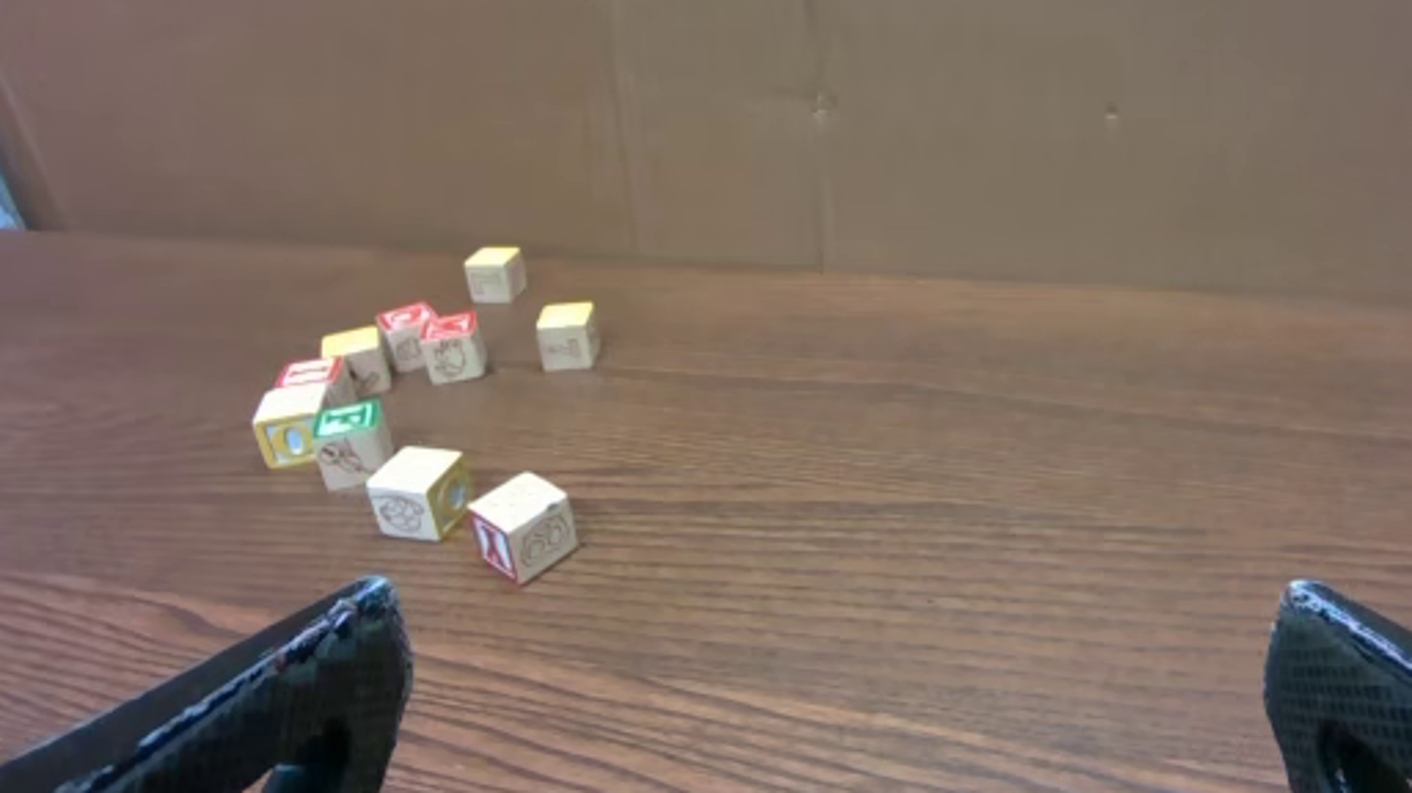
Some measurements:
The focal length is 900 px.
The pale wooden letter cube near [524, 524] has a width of four centimetres.
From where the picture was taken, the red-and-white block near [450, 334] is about fifty-two centimetres away.
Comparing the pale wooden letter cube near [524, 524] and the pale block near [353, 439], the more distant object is the pale block.
